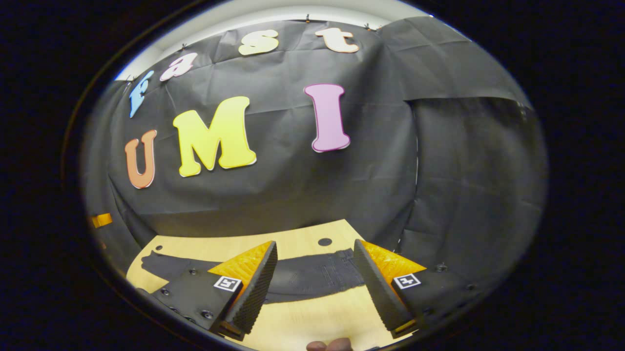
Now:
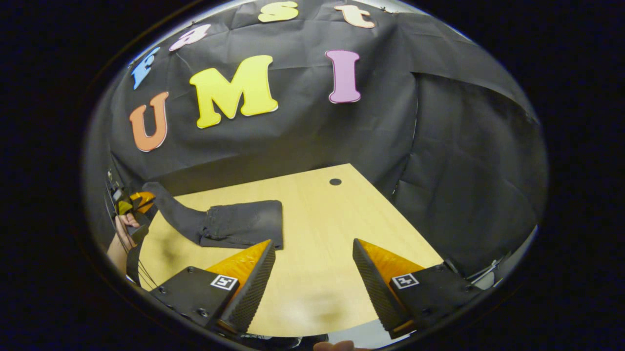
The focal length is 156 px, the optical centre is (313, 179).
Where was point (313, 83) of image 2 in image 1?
[293, 129]
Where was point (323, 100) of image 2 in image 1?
[305, 149]
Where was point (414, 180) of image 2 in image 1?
[423, 228]
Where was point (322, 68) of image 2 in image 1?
[303, 109]
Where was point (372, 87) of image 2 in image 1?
[363, 127]
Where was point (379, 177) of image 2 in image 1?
[379, 231]
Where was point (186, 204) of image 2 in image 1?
[171, 252]
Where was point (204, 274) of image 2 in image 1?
on the gripper
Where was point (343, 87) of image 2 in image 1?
[328, 130]
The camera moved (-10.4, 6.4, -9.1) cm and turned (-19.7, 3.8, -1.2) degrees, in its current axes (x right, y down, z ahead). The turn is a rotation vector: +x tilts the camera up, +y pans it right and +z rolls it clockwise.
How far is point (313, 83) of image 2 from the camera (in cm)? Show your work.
Match in image 1: (293, 129)
Lens distortion: too large to triangulate
Depth ≈ 54.6 cm
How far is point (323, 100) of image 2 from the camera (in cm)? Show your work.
Match in image 1: (305, 149)
Lens distortion: too large to triangulate
Depth ≈ 60.2 cm
